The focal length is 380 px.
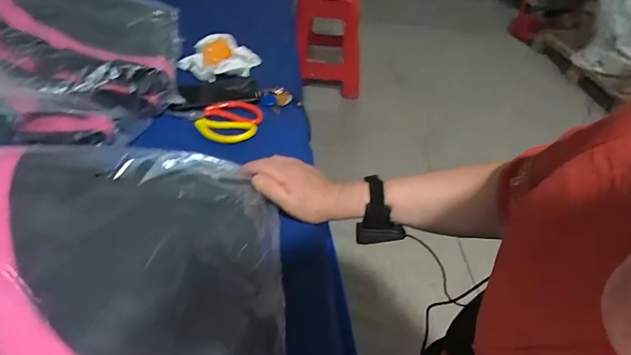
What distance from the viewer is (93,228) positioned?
0.415 meters

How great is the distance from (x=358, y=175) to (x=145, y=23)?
88.5 cm

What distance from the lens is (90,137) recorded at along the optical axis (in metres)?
0.597

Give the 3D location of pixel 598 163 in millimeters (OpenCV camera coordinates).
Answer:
(191, -9, 257)

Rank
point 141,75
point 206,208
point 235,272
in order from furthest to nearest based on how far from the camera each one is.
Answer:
point 141,75, point 206,208, point 235,272

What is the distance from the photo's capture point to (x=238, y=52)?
81.2cm

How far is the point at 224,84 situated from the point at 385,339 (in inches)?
34.15

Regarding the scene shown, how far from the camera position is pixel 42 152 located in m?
0.460

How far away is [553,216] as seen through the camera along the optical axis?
26.5 cm

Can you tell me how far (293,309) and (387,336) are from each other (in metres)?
0.776

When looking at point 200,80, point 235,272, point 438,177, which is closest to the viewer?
point 235,272

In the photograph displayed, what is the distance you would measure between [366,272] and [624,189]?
1.067 meters

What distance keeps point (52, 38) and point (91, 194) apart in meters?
0.399

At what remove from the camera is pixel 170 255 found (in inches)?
15.26

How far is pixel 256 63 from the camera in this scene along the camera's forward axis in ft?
2.726

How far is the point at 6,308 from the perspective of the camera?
0.344 meters

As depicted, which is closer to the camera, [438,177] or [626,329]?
[626,329]

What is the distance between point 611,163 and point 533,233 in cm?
6.6

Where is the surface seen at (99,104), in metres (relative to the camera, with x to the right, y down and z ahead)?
(-0.359, -0.121, 0.633)

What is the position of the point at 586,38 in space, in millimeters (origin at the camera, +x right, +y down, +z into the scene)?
(1515, -775, 2136)

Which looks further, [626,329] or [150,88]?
[150,88]

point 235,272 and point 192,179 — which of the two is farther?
point 192,179

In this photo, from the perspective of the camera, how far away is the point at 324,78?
2.117 m
